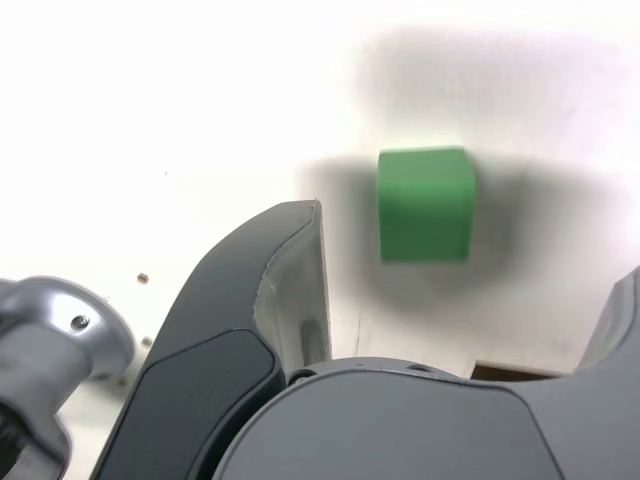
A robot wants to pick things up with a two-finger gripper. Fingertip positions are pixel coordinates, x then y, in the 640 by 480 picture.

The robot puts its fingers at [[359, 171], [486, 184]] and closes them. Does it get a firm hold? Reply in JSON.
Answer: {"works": true}

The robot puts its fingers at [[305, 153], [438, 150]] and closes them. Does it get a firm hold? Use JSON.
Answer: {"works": false, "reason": "finger_hits_object"}

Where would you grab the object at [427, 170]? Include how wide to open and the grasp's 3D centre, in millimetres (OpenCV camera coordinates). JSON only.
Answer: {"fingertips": [[357, 197], [488, 191]], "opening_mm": 62, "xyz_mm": [51, -22, 190]}

